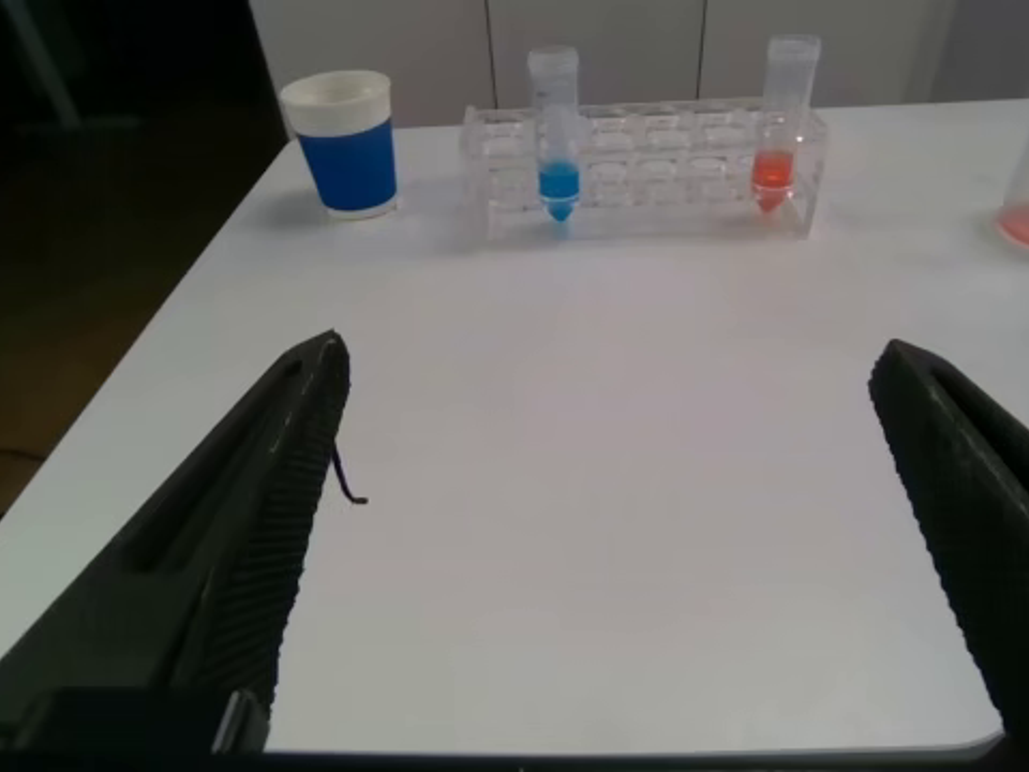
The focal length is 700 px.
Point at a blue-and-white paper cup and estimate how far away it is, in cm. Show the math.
Position in the image: (335, 104)
Edges: (333, 71), (343, 217)
Size in the image = sqrt((343 - 333)**2 + (217 - 71)**2) = 146 px
Real size ~ 10.7 cm
Depth = focal length * real size / size in the image = 700 * 10.7 / 146 = 51.3 cm
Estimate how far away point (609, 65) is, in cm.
131.1
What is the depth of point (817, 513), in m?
0.304
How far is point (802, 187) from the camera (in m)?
0.469
